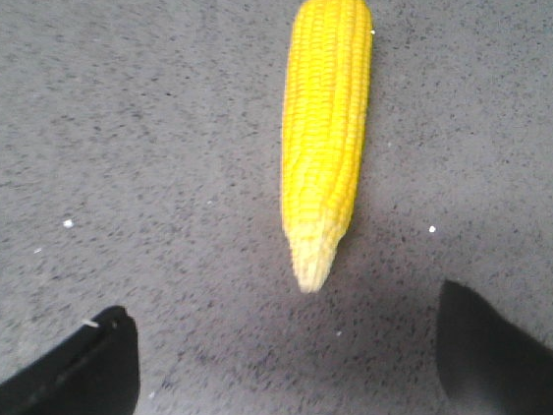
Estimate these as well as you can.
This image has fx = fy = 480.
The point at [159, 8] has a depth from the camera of 13.4 in.
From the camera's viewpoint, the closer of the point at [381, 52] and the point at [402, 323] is the point at [402, 323].
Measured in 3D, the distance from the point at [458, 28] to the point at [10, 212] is 12.7 in.
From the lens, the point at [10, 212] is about 11.4 in away.
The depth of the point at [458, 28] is 13.8 in.
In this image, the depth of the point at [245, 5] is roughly 13.6 in.
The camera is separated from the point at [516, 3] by 14.2 in.
